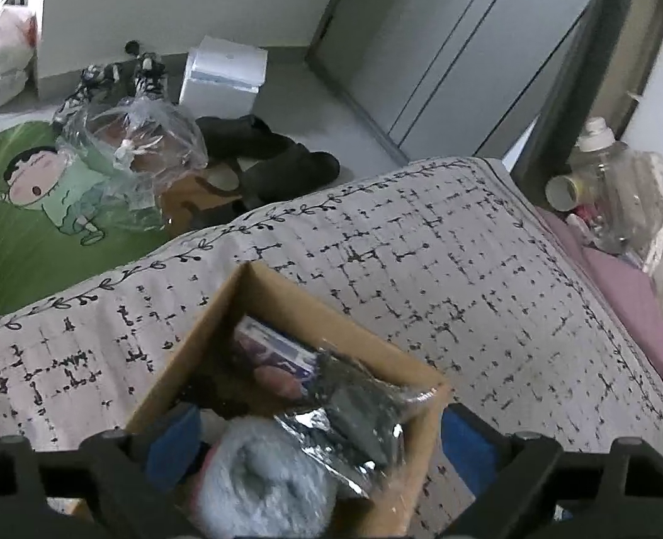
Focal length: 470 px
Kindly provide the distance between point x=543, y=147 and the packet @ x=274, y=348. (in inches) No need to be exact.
23 inches
